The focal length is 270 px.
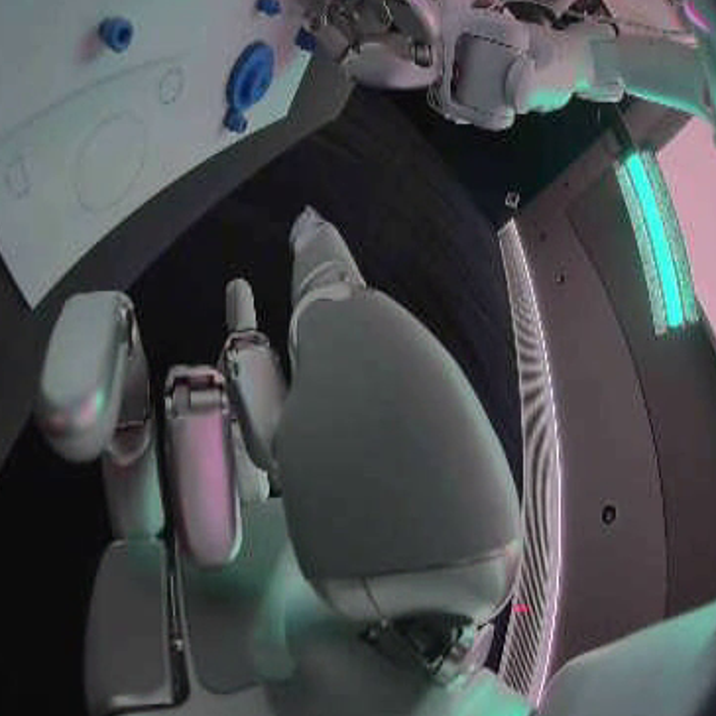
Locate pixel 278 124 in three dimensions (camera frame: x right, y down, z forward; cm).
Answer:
(-11.6, -29.9, 34.5)

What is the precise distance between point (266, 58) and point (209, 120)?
7.4 cm

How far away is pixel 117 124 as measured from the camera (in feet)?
0.301

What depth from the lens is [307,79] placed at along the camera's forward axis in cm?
31.8

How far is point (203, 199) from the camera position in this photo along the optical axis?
282 millimetres

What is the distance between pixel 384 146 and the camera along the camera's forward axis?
1.656 metres

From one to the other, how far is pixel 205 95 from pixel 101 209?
116 millimetres

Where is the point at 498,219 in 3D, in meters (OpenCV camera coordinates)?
(1.495, -1.105, 2.444)

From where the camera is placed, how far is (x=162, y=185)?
0.175 meters

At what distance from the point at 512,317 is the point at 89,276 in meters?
2.295

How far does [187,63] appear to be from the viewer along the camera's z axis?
114 mm

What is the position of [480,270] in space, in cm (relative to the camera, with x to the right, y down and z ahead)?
(91.9, -49.7, 183.6)

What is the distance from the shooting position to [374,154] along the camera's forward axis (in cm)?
151.9

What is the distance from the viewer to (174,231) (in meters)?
0.256

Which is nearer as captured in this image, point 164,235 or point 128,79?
point 128,79

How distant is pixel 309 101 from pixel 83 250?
0.431 metres

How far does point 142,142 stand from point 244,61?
0.107m

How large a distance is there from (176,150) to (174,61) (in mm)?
75

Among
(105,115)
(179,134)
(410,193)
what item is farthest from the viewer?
(410,193)

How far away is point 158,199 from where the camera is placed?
193 mm

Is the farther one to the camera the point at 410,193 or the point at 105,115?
the point at 410,193

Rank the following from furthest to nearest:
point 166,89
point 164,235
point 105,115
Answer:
point 164,235 → point 166,89 → point 105,115

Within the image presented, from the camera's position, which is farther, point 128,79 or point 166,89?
point 166,89
